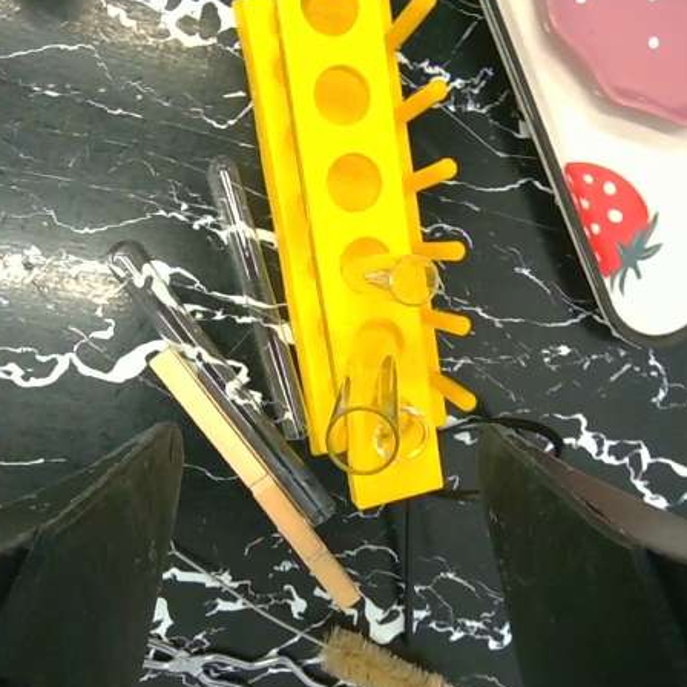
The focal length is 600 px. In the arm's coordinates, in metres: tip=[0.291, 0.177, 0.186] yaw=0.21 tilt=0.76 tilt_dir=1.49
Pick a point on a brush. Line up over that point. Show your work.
Brush: pixel (350, 658)
Going straight down, the gripper lands at: (243, 349)
Gap right in the picture ~ 0.055 m
Gap up in the picture ~ -0.180 m
Picture right, in the arm's axes = (cos(yaw), sin(yaw)) = (cos(0.21), sin(0.21)) = (0.978, 0.208)
Picture up, in the arm's axes = (-sin(yaw), cos(yaw)) = (-0.208, 0.978)
Move = gap right * picture right + gap up * picture up = 0.055 * (0.978, 0.208) + (-0.180) * (-0.208, 0.978) = (0.091, -0.165) m
Goal = tip + move = (0.291, 0.177) + (0.091, -0.165) = (0.382, 0.012) m
Distance to move = sqrt(0.091**2 + (-0.165)**2) = 0.188 m
Lined up before moving (within 0.02 m)? 0.188 >= 0.02, so no
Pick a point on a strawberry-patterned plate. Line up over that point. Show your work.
Strawberry-patterned plate: pixel (684, 215)
Going straight down, the gripper lands at: (243, 349)
Gap right in the picture ~ 0.270 m
Gap up in the picture ~ 0.074 m
Picture right, in the arm's axes = (cos(yaw), sin(yaw)) = (cos(0.21), sin(0.21)) = (0.978, 0.208)
Picture up, in the arm's axes = (-sin(yaw), cos(yaw)) = (-0.208, 0.978)
Move = gap right * picture right + gap up * picture up = 0.270 * (0.978, 0.208) + 0.074 * (-0.208, 0.978) = (0.249, 0.129) m
Goal = tip + move = (0.291, 0.177) + (0.249, 0.129) = (0.540, 0.306) m
Distance to move = sqrt(0.249**2 + 0.129**2) = 0.280 m
Lined up before moving (within 0.02 m)? 0.280 >= 0.02, so no
